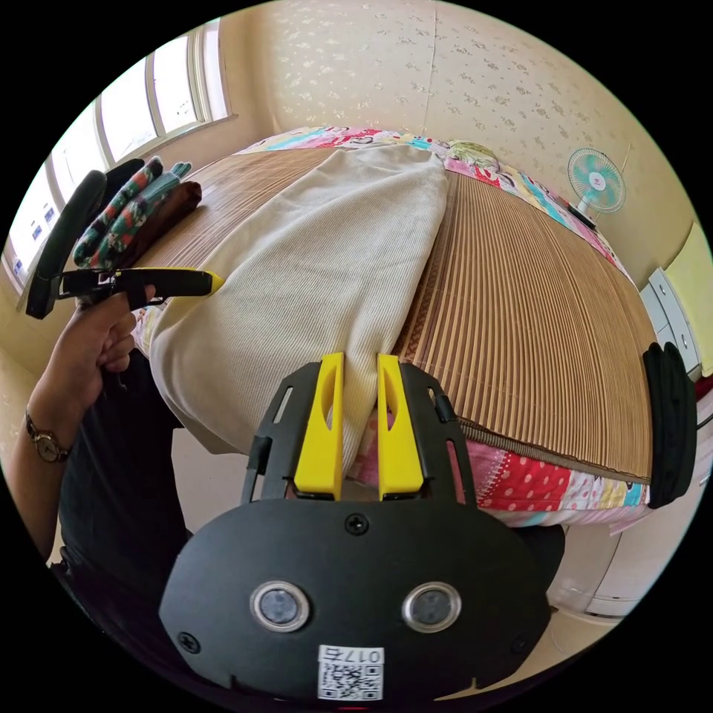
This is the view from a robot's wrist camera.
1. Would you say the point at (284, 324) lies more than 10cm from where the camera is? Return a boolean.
True
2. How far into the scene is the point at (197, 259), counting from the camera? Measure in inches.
9in
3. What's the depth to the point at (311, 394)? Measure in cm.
9cm
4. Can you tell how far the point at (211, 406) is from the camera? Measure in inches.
6in
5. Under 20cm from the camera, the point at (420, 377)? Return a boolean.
True
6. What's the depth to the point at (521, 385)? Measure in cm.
16cm
